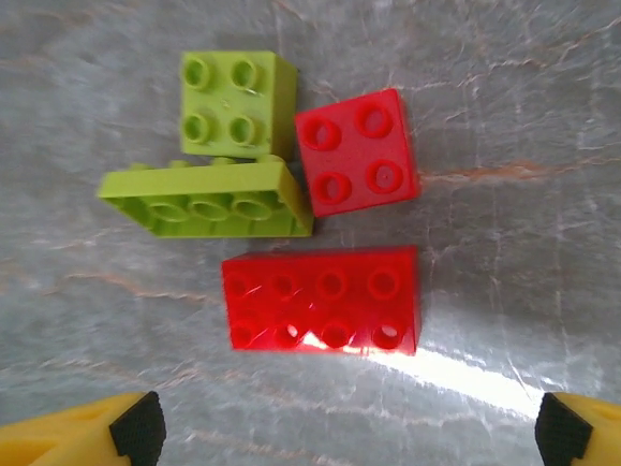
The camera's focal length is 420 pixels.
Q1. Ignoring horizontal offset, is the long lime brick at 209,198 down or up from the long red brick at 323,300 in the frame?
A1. up

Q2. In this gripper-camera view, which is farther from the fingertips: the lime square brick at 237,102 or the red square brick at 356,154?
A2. the lime square brick

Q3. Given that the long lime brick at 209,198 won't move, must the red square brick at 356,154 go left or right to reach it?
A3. left

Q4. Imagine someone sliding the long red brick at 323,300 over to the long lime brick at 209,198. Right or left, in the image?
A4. left

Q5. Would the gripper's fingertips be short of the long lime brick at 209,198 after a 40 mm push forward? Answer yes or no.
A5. yes

